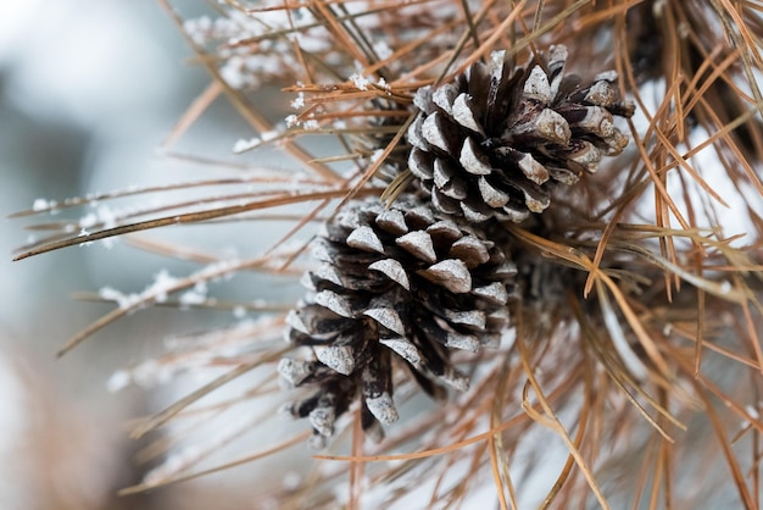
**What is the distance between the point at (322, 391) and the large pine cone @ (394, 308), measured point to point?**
0.032m

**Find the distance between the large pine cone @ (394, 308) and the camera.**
0.272m.

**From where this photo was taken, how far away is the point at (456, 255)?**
About 0.268m.

